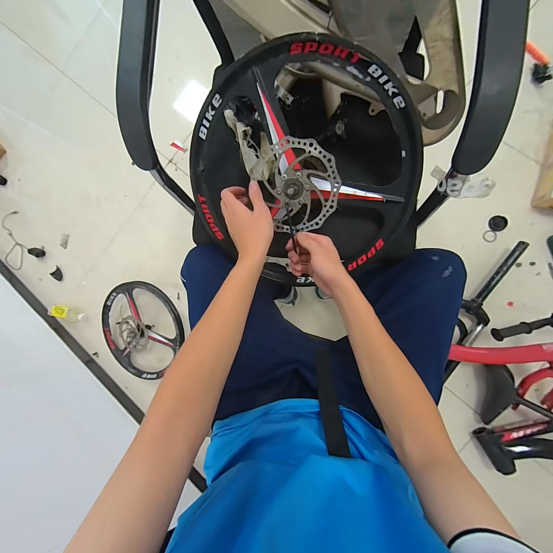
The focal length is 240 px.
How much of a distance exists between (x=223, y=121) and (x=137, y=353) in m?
0.977

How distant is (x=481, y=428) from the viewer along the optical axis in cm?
82.2

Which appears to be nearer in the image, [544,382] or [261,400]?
[261,400]

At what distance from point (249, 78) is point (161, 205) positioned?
76.2 centimetres

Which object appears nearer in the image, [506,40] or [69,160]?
[506,40]

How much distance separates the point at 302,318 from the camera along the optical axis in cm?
92.7

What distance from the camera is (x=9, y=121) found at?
48.11 inches

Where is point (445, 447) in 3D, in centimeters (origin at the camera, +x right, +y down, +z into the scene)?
(19.5, 19.8, 27.9)

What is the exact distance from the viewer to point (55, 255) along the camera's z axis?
1.183 metres

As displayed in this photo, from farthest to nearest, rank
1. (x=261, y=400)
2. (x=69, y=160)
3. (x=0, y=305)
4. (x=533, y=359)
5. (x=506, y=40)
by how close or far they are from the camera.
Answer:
(x=69, y=160) > (x=0, y=305) > (x=533, y=359) > (x=261, y=400) > (x=506, y=40)

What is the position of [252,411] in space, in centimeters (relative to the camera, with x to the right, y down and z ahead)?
(-4.3, 24.8, 44.3)

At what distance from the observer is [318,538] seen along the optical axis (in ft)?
0.724

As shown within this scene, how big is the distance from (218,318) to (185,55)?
1.329 meters

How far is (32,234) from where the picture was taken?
4.048ft

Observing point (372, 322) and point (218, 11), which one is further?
point (218, 11)

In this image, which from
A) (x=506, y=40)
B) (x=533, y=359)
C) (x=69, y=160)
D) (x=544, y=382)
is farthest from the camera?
(x=69, y=160)

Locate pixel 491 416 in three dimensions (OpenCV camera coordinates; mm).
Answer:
(718, 468, 807)

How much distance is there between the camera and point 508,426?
811 mm

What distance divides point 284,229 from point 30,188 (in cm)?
155.0

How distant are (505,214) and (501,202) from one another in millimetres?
43

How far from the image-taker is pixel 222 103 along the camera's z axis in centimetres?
41.9

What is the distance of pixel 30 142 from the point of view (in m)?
1.191

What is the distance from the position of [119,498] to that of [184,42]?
148.3 cm
